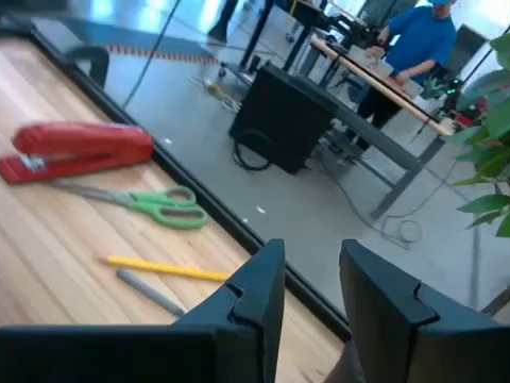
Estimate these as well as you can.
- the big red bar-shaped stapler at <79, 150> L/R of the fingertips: Left.
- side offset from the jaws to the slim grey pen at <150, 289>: 0.150 meters left.
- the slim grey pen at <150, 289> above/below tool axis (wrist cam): 0.165 meters down.
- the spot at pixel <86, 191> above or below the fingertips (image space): Above.
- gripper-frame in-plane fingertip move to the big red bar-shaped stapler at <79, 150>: 0.257 meters left, 0.041 meters down.
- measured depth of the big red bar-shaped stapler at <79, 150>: 0.414 meters.
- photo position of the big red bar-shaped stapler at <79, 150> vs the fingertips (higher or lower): Higher.
